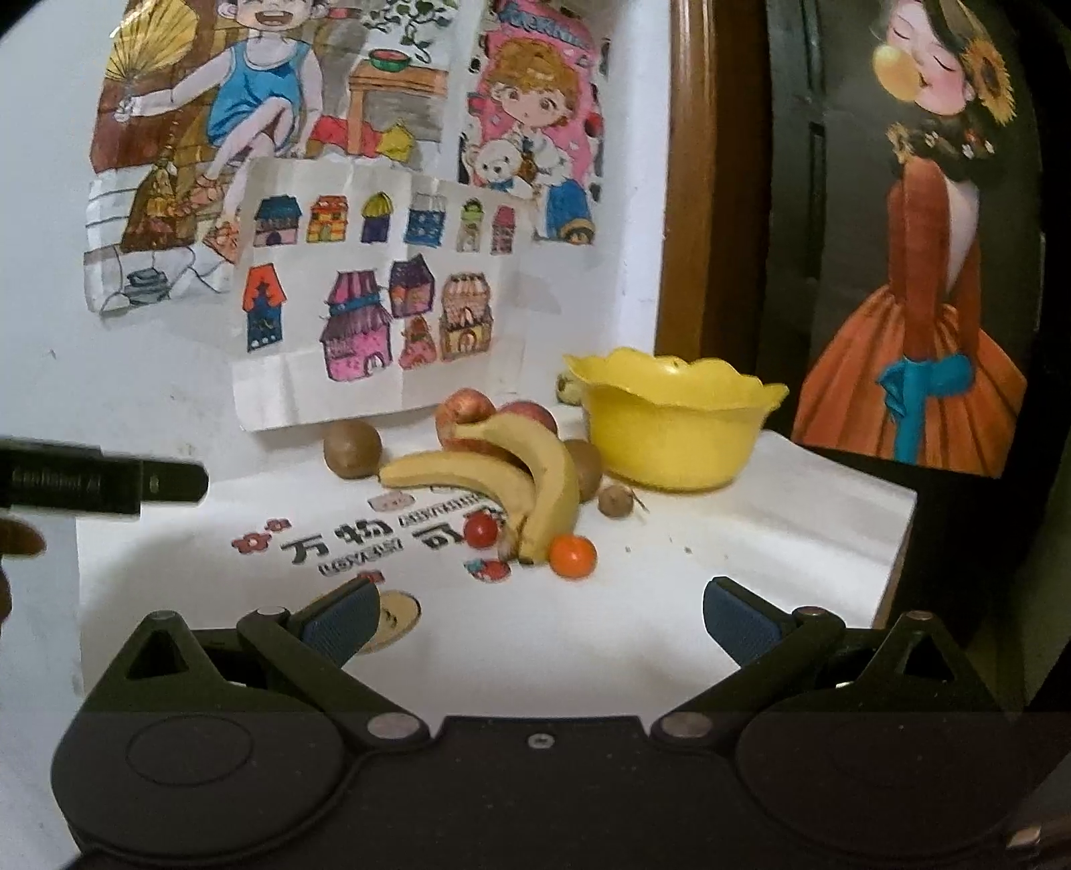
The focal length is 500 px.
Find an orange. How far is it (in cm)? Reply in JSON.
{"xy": [573, 557], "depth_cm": 32.3}
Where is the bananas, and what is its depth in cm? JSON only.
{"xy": [496, 469], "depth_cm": 42.0}
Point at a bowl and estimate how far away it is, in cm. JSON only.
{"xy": [673, 429], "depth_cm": 39.7}
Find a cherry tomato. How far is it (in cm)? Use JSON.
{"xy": [480, 531], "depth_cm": 35.2}
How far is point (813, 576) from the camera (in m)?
0.332
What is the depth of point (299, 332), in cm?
43.4
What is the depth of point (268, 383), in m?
0.420
